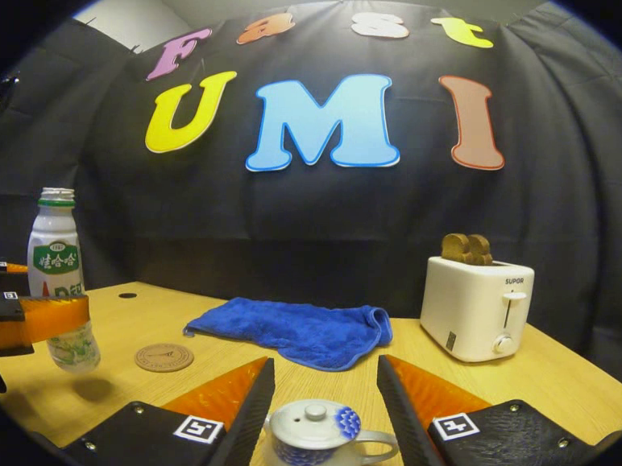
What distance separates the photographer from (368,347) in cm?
35.3

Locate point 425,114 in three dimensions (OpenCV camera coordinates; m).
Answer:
(0.289, -0.353, 0.553)

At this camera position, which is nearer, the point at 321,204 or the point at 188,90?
the point at 321,204

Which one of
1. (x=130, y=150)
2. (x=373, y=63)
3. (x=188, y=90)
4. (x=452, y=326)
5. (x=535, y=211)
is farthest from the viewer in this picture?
(x=188, y=90)

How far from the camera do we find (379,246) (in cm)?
56.8

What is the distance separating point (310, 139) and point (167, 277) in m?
0.574

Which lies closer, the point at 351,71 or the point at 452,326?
the point at 452,326

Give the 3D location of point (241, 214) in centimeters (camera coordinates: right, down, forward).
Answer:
(-17.1, -5.3, 61.6)

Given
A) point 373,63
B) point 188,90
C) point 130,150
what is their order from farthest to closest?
point 188,90 > point 130,150 > point 373,63

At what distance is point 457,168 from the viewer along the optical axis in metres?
0.544

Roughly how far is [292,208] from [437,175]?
35.7 cm

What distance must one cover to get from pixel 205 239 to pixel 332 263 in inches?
13.15

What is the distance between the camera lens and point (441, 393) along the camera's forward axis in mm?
81

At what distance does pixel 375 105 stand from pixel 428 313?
565 millimetres

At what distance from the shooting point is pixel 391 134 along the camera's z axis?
0.562 meters

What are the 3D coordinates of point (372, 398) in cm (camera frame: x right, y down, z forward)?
(7.1, 21.7, 23.4)

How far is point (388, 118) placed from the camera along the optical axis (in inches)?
22.17

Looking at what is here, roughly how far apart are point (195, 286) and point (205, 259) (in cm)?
9.7

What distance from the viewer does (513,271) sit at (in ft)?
0.897

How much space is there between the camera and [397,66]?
566 mm

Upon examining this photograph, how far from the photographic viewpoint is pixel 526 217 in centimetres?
50.6

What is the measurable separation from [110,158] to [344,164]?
712mm
